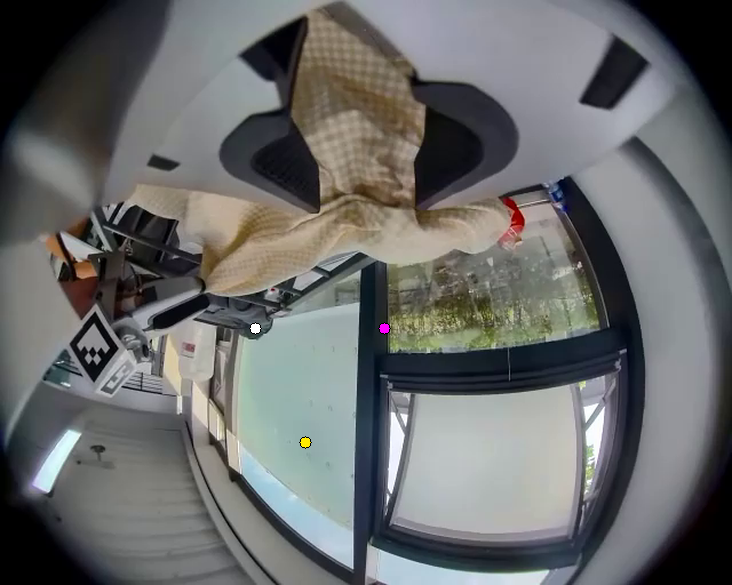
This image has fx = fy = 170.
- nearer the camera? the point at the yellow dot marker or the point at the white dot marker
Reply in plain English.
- Between the point at the yellow dot marker and the point at the white dot marker, the lens is nearest to the point at the white dot marker.
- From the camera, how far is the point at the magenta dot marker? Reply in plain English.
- The point at the magenta dot marker lies at roughly 0.696 m from the camera.
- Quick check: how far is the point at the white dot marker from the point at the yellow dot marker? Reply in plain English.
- The 3D distance between the point at the white dot marker and the point at the yellow dot marker comes to 0.721 m.
